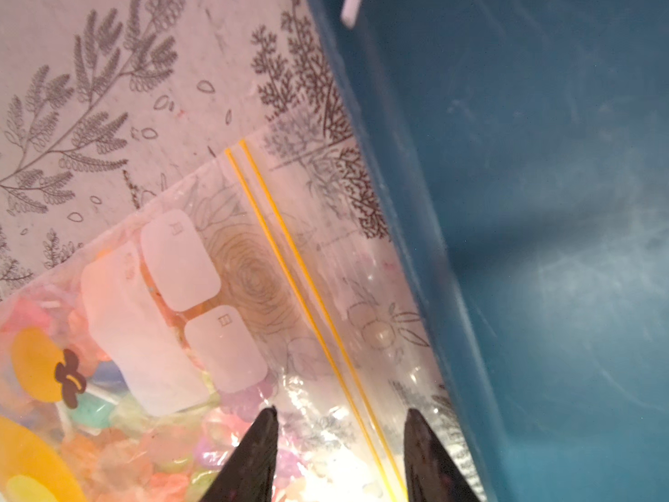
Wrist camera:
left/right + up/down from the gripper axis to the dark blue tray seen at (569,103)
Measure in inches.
Move 1.9 inches to the right and 3.3 inches up to align with the dark blue tray.
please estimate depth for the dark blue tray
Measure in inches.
Maybe 2.5 inches.
